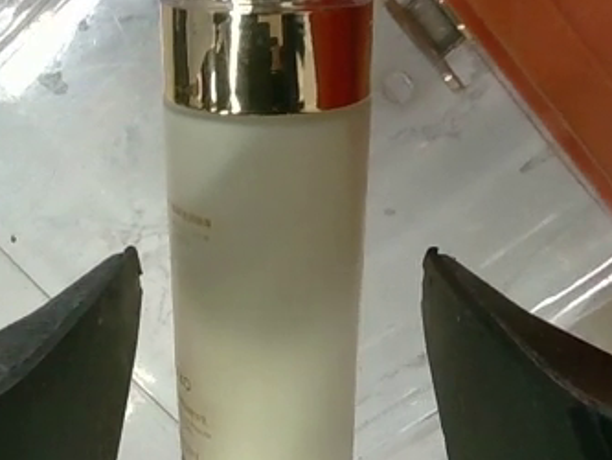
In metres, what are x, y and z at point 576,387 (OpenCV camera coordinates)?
(0.031, 0.018, 0.084)

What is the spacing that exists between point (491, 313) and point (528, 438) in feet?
0.08

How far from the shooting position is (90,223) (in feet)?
0.90

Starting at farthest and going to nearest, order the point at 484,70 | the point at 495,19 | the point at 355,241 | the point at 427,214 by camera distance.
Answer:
the point at 427,214 > the point at 484,70 > the point at 355,241 > the point at 495,19

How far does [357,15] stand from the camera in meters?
0.13

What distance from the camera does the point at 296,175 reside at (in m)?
0.14

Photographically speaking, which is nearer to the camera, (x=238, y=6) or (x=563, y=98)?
(x=563, y=98)

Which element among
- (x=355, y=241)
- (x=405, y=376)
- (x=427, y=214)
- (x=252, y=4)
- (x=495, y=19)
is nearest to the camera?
(x=495, y=19)

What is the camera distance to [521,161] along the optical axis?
25.4 cm

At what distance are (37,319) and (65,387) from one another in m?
0.01

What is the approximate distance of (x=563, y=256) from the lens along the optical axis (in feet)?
0.88

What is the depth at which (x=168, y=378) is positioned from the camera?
0.30 metres

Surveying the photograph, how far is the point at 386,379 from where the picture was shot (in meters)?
0.29

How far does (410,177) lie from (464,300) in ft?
0.48

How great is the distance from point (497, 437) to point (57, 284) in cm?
22.4

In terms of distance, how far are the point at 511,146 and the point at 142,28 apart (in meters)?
0.14

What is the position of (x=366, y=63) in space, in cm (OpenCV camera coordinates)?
(1.2, -3.3, 14.1)

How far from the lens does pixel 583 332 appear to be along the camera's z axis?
27.8 cm

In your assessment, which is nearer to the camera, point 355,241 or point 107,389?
point 107,389

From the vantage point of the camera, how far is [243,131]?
0.13 meters

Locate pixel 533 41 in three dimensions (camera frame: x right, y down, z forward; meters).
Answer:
(0.031, -0.025, 0.096)

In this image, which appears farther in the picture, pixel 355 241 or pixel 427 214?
pixel 427 214

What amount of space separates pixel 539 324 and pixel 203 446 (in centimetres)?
8.9
